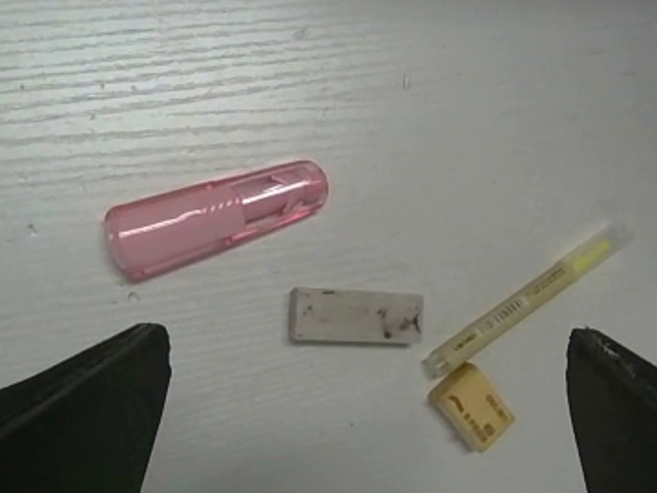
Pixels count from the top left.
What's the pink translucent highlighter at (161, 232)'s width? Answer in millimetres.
About 26 mm

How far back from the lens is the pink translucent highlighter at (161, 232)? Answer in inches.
About 10.2 in

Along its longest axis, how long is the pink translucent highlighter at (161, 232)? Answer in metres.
About 0.085 m

